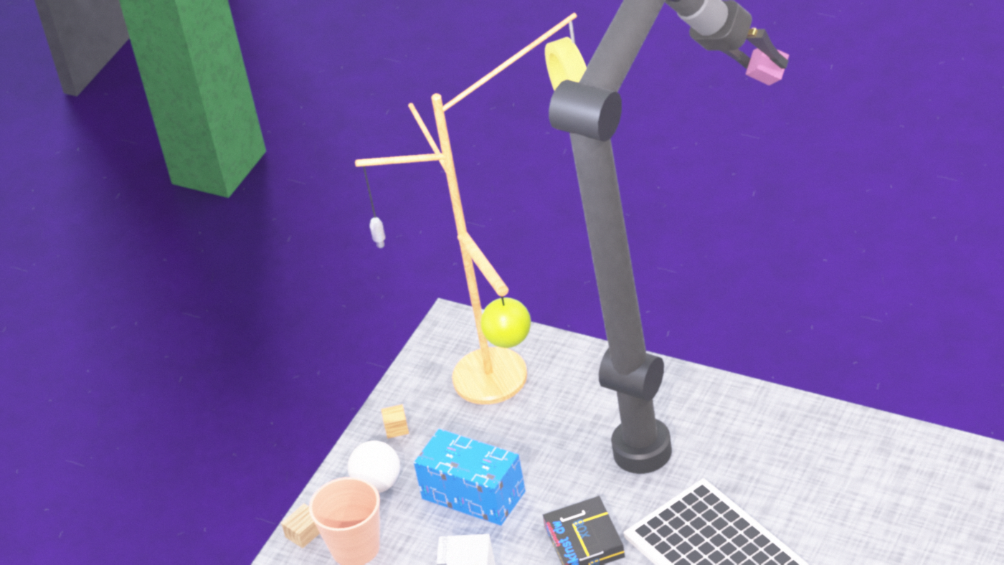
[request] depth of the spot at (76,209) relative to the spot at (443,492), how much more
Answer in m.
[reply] Roughly 1.72 m
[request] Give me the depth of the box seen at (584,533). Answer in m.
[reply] Roughly 3.22 m
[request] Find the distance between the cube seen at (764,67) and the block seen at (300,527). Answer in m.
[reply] Roughly 0.84 m
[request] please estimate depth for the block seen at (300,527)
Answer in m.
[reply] Roughly 3.29 m
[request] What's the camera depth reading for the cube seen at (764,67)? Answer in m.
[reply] Roughly 3.35 m
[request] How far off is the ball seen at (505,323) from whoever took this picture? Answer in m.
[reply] Roughly 3.20 m
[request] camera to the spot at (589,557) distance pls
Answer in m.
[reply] Roughly 3.20 m
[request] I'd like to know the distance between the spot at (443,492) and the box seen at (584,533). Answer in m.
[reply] Roughly 0.20 m
